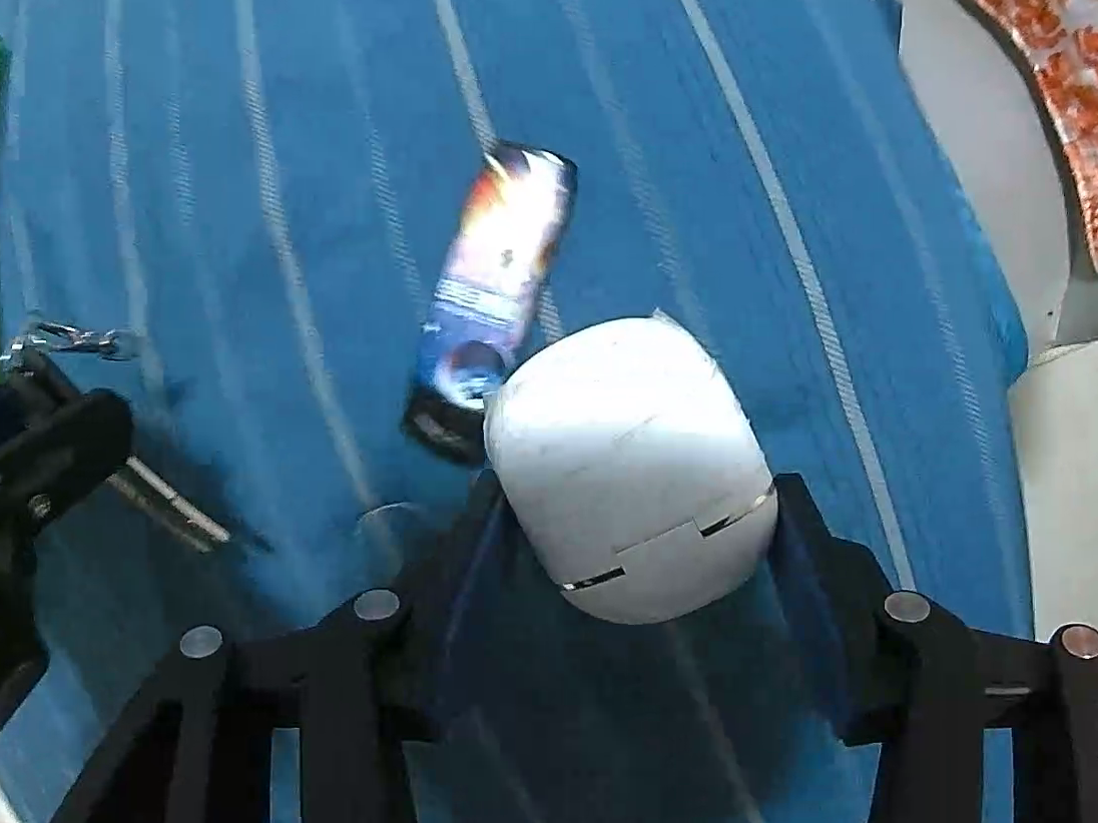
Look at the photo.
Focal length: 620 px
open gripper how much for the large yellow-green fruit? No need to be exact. I don't see any large yellow-green fruit in this image.
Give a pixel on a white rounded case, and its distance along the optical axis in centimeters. (x=630, y=470), 10 cm
